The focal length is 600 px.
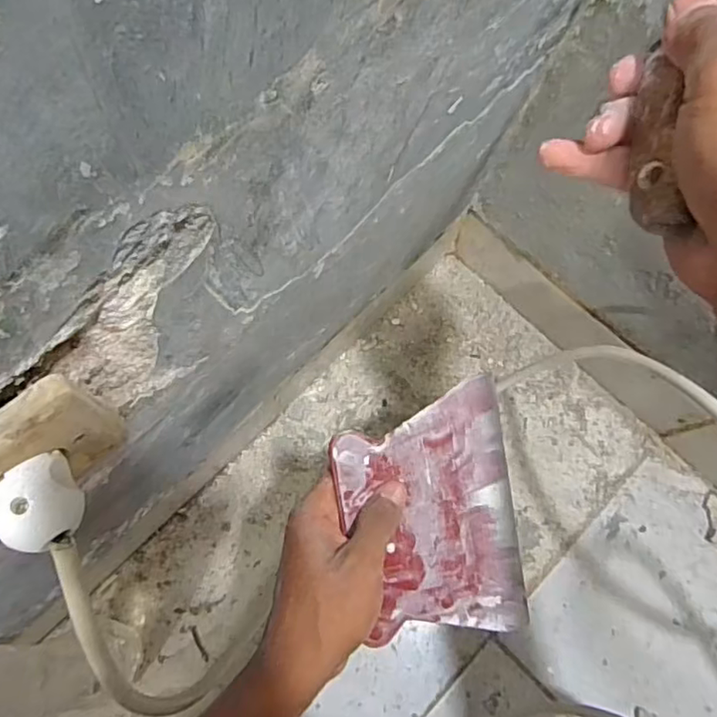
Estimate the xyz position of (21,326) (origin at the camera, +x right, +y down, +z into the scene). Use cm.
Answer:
(-10.2, -1.0, 17.3)

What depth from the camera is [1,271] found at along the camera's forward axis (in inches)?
5.89

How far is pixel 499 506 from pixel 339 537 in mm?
121

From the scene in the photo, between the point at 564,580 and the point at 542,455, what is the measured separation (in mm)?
115

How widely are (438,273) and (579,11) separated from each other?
0.319 metres

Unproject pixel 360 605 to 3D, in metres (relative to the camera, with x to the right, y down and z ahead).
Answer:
(0.000, 0.138, 0.334)

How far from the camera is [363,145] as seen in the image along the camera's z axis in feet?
0.870

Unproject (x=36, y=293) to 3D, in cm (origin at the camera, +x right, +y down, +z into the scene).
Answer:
(-9.4, -1.9, 16.7)

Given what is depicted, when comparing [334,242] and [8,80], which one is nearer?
[8,80]

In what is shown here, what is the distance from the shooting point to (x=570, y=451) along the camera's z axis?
60.9cm

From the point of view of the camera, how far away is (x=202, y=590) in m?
0.539

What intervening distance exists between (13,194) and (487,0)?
0.211 metres

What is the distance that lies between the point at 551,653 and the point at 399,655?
13.6cm

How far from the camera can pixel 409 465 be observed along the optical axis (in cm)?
38.9

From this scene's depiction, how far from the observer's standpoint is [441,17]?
0.759ft

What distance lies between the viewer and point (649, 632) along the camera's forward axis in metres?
0.559

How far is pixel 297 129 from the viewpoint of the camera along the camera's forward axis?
21.2 cm

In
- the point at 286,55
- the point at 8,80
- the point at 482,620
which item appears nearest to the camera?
the point at 8,80

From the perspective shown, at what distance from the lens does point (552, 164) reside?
0.256m

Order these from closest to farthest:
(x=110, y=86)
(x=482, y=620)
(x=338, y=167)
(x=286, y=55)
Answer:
(x=110, y=86) < (x=286, y=55) < (x=338, y=167) < (x=482, y=620)

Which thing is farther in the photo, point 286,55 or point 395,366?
point 395,366

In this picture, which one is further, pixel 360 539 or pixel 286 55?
pixel 360 539

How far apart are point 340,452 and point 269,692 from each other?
0.139 meters
